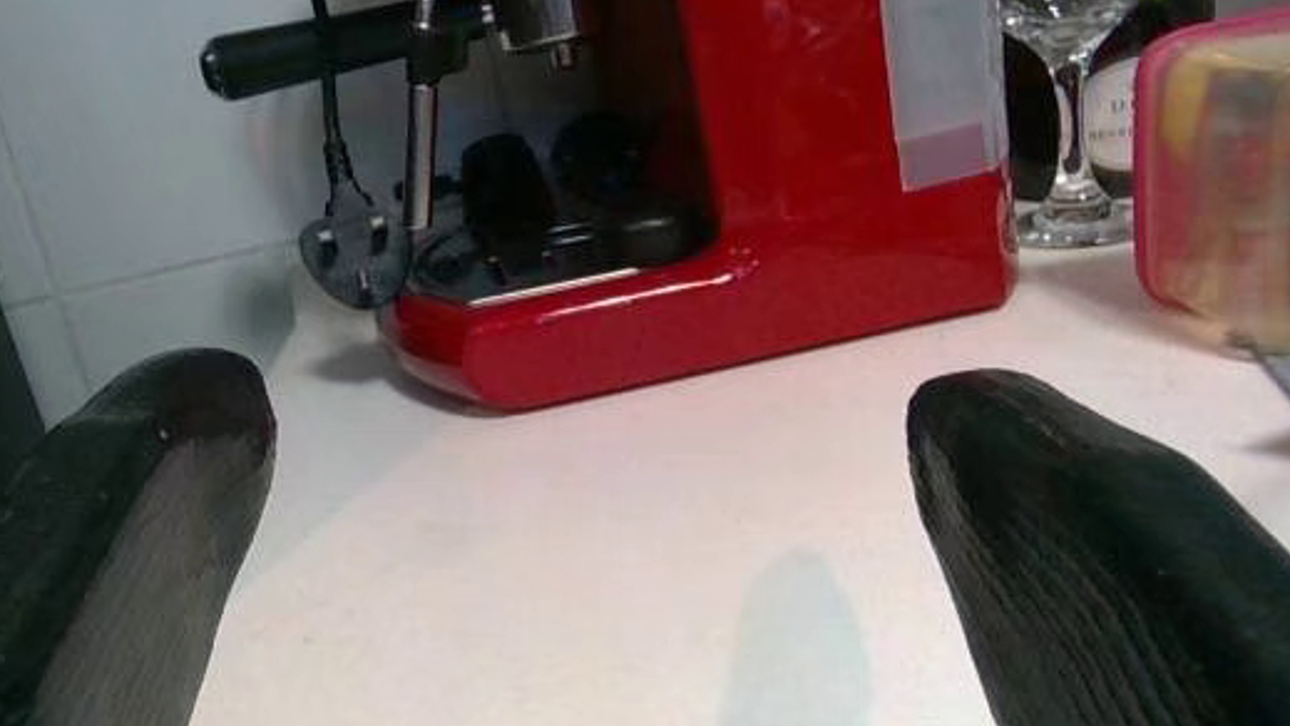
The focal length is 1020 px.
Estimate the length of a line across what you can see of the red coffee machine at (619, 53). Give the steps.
True size ≈ 31.4 cm
Opposite edges: (207, 53), (995, 53)
Size in the image = 995 - 207 = 788 px
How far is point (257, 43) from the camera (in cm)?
43.6
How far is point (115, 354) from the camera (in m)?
0.621
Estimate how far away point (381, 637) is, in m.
0.251
